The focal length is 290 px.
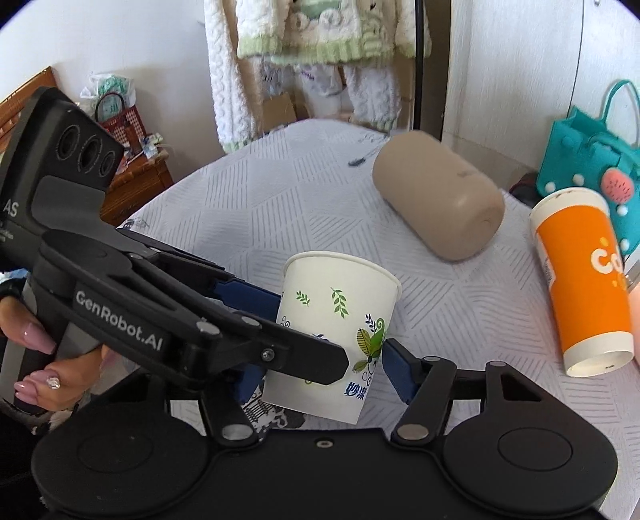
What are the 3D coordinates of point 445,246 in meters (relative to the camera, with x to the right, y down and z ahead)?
(0.094, -0.025, 0.215)

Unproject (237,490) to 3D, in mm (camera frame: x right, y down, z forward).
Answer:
(-15, 36, 40)

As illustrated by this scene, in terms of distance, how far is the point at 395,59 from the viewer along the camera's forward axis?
2.363ft

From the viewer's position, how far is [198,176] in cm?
34.4

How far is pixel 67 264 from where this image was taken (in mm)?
60

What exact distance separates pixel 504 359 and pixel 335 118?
3.445 feet

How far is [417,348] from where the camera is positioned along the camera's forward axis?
0.191 m

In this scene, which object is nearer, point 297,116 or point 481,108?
point 481,108

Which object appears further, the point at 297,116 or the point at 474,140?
the point at 297,116

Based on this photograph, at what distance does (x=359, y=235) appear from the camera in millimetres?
260

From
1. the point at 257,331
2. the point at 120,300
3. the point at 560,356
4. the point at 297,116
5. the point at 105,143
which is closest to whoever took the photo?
the point at 120,300

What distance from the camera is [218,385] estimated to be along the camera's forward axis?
0.081 metres

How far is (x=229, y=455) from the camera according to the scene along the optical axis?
4.9cm

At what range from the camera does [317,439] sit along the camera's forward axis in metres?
0.056

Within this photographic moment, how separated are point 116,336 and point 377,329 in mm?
107

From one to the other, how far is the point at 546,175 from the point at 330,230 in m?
0.563

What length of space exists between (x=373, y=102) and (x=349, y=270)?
0.925 meters

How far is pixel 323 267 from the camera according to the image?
134 mm

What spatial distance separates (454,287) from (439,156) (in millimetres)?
105

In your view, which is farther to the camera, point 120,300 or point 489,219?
point 489,219

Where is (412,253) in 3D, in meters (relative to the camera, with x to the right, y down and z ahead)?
(0.075, -0.022, 0.243)

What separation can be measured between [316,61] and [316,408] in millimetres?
682

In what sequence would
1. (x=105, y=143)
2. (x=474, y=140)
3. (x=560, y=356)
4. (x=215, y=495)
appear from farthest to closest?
(x=474, y=140) → (x=560, y=356) → (x=105, y=143) → (x=215, y=495)
